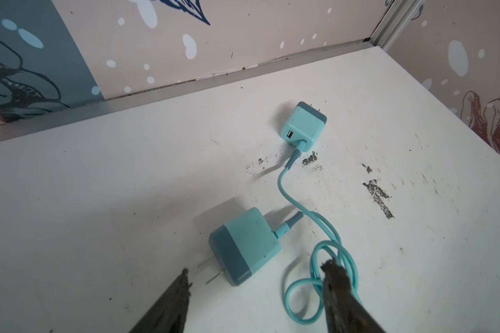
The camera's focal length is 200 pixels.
measured depth of the teal plug near (244, 245) = 0.150m
lateral correction for the teal plug near (244, 245) = 0.006m left
